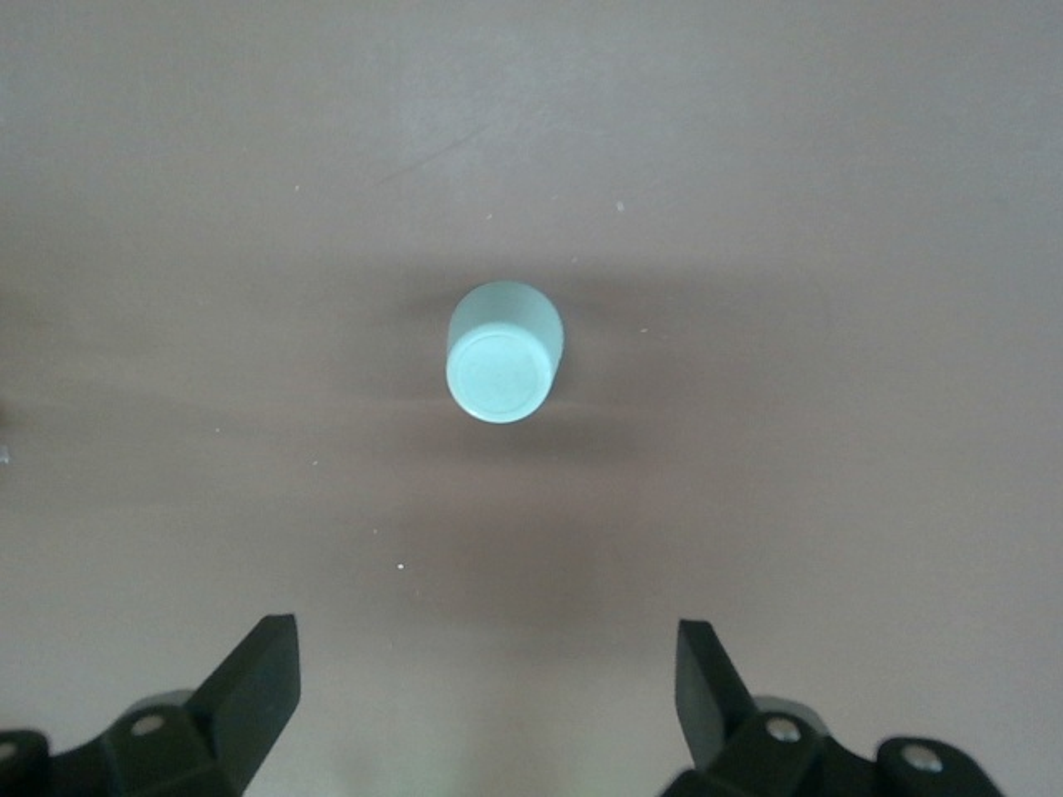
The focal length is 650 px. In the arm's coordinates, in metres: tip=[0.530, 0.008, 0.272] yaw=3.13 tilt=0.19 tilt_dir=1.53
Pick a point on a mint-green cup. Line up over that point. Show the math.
Mint-green cup: at (504, 352)
Spot straight below the gripper: (513, 404)
Offset right in the image ~ -0.004 m
Offset up in the image ~ 0.029 m
Image right, in the arm's axes = (cos(yaw), sin(yaw)) = (cos(3.13), sin(3.13)) = (-1.000, 0.012)
Image up, in the arm's axes = (-sin(yaw), cos(yaw)) = (-0.012, -1.000)
Move = offset right * image right + offset up * image up = -0.004 * (-1.000, 0.012) + 0.029 * (-0.012, -1.000) = (0.004, -0.029) m
New position = tip + move = (0.530, 0.008) + (0.004, -0.029) = (0.534, -0.021) m
Length of the move = sqrt(0.004**2 + (-0.029)**2) = 0.029 m
Lined up to begin with (within 0.02 m)? 0.029 >= 0.02, so no
